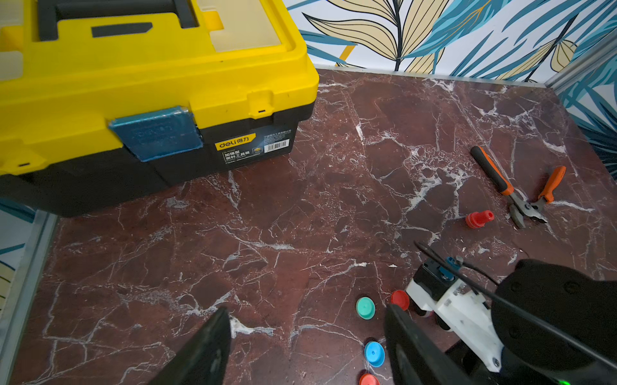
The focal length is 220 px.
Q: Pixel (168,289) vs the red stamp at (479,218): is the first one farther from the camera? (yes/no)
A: No
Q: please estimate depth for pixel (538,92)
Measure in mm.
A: 616 millimeters
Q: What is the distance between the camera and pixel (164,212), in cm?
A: 31.5 centimeters
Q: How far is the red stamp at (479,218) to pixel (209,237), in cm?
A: 45.3 centimeters
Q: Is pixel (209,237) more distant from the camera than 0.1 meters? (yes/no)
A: Yes
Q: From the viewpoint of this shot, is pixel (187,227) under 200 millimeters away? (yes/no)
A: No
